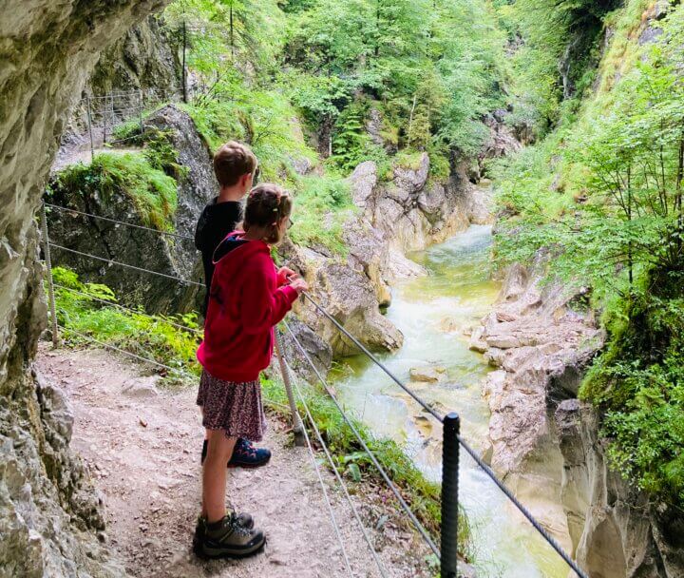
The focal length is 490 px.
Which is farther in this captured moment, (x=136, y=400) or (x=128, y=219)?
(x=128, y=219)

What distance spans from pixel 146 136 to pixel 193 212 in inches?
49.2

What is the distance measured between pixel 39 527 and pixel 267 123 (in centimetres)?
981

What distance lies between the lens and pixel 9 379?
2.10 meters

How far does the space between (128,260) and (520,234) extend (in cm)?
569

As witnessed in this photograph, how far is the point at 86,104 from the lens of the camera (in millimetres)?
7414

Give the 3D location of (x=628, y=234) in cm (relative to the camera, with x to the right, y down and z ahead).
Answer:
(343, -65, 589)

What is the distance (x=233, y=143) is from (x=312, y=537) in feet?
7.57

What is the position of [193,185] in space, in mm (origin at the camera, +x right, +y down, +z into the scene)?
(-2184, -1514, 7230)

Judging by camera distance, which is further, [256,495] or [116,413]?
[116,413]

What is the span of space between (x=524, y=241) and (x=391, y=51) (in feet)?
60.0

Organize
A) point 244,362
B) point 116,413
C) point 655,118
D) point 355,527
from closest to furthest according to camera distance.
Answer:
1. point 244,362
2. point 355,527
3. point 116,413
4. point 655,118

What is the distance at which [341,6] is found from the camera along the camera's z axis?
69.1ft

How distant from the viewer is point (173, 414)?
4.24 meters

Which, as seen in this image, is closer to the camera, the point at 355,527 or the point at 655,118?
the point at 355,527

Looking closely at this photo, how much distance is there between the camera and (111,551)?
251cm

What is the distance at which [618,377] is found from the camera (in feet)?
18.8

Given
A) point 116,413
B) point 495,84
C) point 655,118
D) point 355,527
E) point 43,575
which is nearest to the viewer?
point 43,575

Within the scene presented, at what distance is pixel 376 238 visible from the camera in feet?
53.7

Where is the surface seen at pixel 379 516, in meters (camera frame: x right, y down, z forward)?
(0.24, 1.47, 3.19)

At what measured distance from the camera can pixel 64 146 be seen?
7.25m

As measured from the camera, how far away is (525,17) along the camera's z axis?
64.2 ft

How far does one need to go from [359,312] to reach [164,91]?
6768 millimetres
